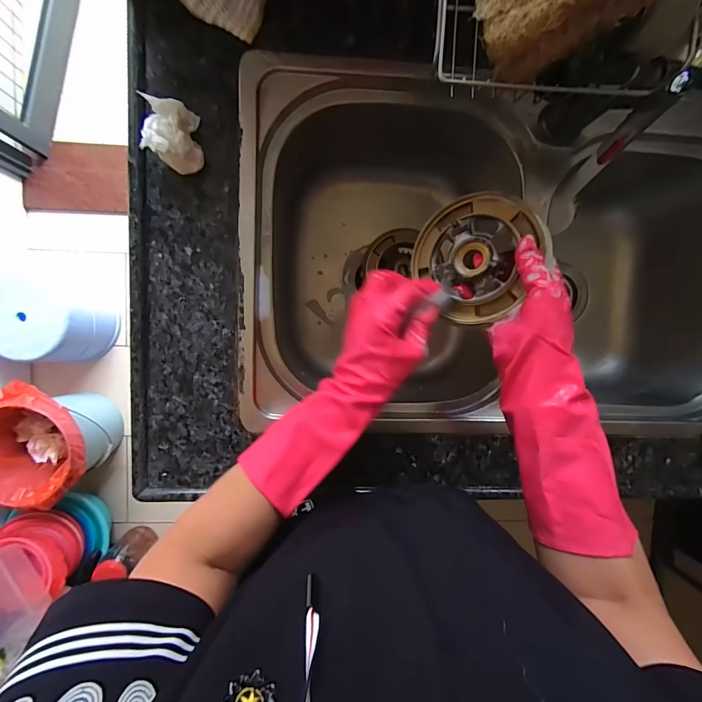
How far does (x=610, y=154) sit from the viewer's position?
372mm

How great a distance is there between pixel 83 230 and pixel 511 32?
4.745 feet

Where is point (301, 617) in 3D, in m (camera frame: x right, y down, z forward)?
(-0.025, 0.133, 0.174)

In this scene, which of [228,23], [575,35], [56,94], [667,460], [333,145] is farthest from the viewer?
[56,94]

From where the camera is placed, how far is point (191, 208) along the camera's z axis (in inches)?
14.83

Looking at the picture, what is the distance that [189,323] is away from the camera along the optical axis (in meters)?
0.386

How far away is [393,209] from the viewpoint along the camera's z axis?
0.578 metres

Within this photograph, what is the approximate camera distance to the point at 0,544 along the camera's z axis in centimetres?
88.3

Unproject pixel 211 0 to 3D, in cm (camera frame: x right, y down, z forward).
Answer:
(-13.8, -34.8, 34.6)

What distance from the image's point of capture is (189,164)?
36.0 centimetres

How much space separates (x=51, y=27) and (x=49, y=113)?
0.779 feet

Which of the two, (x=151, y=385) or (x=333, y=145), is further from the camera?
(x=333, y=145)

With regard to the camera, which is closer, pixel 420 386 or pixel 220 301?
pixel 220 301

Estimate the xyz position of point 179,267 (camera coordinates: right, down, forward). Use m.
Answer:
(-0.188, -0.092, 0.382)

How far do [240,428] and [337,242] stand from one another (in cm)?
34.3

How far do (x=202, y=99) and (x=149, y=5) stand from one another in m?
0.095

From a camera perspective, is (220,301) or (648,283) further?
(648,283)

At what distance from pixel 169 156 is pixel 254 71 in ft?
0.447

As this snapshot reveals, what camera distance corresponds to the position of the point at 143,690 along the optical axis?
166 mm

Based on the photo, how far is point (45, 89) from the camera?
1069 millimetres

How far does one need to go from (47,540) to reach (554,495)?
125.6 cm

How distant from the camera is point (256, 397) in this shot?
39.3 cm

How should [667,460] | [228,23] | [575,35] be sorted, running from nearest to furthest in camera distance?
[575,35]
[228,23]
[667,460]
